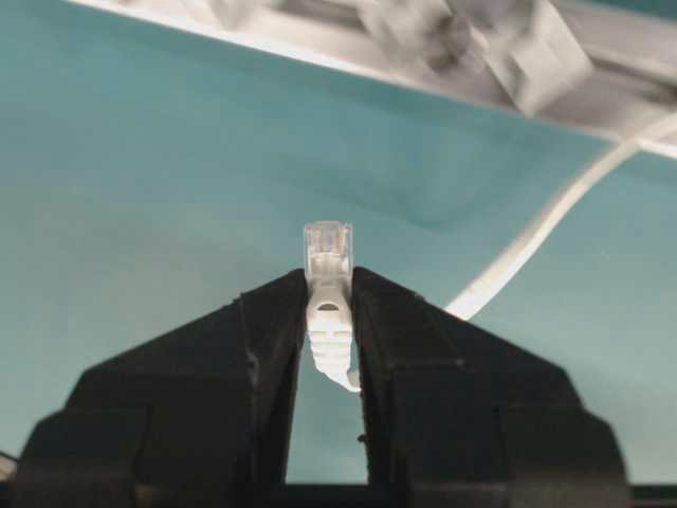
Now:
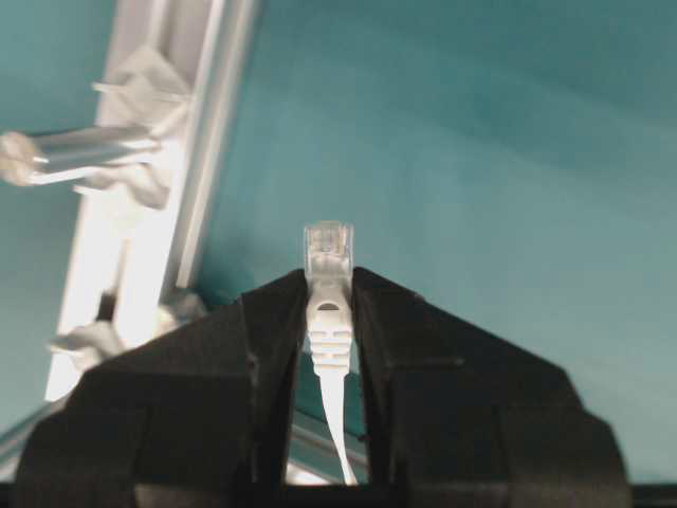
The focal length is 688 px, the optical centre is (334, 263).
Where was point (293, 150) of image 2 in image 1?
out of view
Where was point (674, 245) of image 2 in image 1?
out of view
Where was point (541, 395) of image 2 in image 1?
on the gripper
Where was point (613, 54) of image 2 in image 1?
out of view
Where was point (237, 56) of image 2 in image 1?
out of view
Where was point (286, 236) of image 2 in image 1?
out of view
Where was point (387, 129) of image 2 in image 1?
out of view
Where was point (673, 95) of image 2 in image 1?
out of view
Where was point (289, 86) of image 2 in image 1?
out of view
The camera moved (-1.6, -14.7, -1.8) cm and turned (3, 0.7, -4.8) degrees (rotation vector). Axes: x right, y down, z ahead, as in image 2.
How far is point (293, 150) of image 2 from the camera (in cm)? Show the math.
Same point in image 1: out of view, so can't triangulate
Depth by eye: about 22.1 cm
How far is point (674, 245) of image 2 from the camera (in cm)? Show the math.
Same point in image 1: out of view, so can't triangulate
Depth by eye: about 19.5 cm
